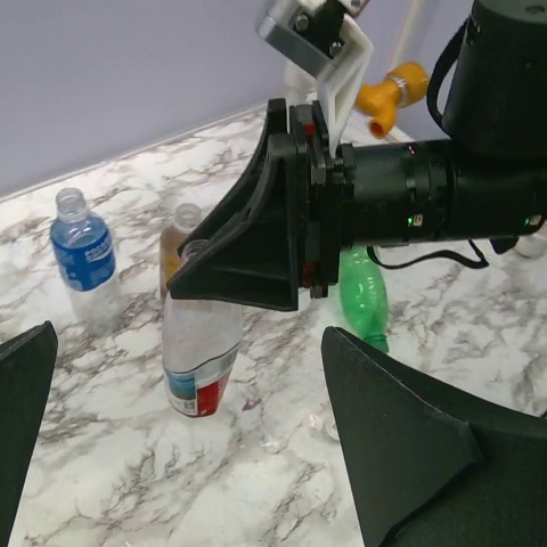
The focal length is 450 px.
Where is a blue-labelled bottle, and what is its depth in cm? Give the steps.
Position in the image: (80, 233)
Edge pixels: (60, 268), (113, 252)
Apparent size = √((113 − 60)² + (268 − 252)²) = 55 px
Physical size ≈ 5.9 cm
Depth = focal length × physical size / apparent size = 450 × 5.9 / 55 = 48.3 cm
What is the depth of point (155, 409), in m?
0.527
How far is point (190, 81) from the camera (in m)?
0.802
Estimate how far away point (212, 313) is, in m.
0.301
